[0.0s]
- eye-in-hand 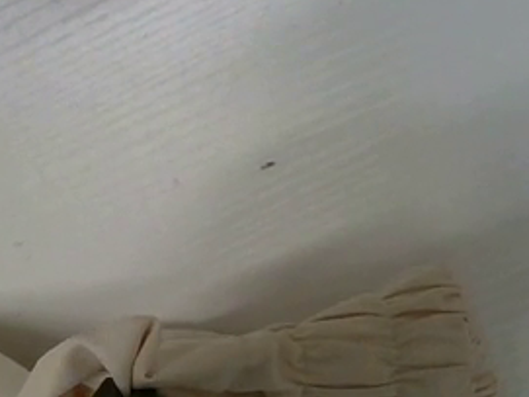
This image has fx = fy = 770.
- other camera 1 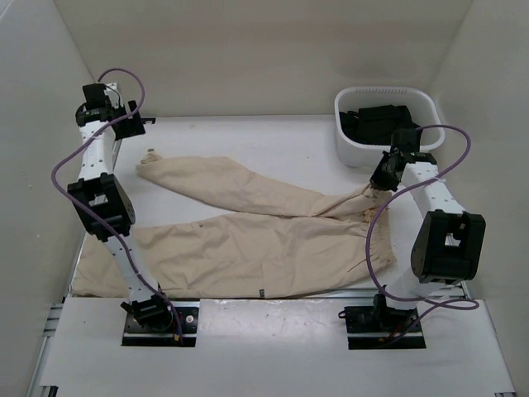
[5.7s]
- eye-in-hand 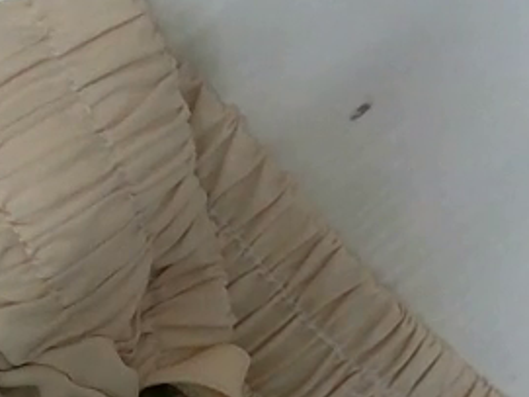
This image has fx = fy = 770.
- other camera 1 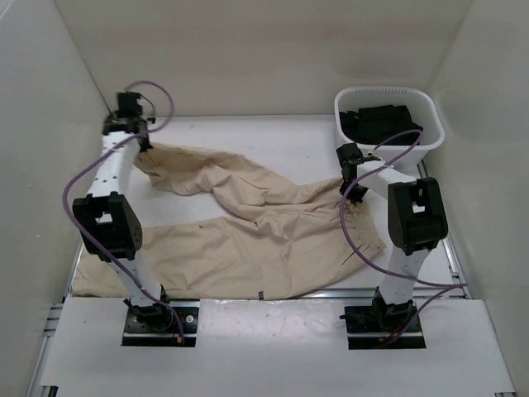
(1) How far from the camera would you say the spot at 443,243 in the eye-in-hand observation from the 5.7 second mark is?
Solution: Around 6 inches.
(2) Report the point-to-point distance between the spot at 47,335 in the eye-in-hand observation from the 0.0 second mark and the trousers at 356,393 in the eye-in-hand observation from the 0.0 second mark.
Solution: 4 inches
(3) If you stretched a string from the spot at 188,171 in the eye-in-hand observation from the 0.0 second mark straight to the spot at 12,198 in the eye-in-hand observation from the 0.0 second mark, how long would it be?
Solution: Estimated: 2 inches.
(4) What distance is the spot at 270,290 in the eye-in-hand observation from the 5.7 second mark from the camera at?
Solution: Estimated at 6 inches.
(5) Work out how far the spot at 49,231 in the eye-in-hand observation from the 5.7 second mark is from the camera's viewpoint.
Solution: Roughly 5 inches.
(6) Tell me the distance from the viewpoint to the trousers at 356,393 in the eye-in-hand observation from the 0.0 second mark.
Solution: The depth is 9 inches.
